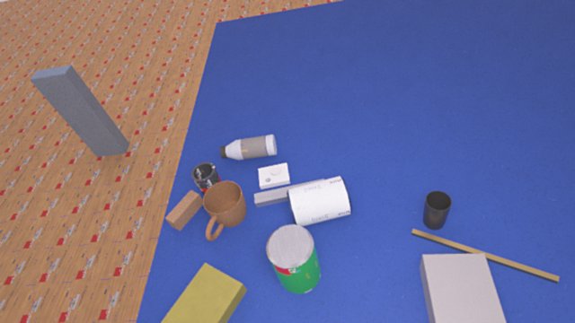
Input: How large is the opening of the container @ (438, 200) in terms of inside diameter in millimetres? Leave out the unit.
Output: 39
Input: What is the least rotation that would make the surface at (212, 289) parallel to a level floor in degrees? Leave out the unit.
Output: 0
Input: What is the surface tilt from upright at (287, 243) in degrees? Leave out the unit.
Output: 90
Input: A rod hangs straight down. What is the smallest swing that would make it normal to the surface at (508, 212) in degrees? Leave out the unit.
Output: 0
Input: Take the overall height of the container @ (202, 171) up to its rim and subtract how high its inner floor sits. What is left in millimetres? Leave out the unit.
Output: 60
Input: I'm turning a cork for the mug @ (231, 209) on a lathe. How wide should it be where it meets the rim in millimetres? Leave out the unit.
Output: 76
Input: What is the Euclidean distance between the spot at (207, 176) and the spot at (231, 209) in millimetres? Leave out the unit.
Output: 151
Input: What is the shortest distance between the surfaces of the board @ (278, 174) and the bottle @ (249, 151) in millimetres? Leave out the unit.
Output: 30
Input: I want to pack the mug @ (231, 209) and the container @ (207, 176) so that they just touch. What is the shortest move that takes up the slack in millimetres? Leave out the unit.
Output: 23
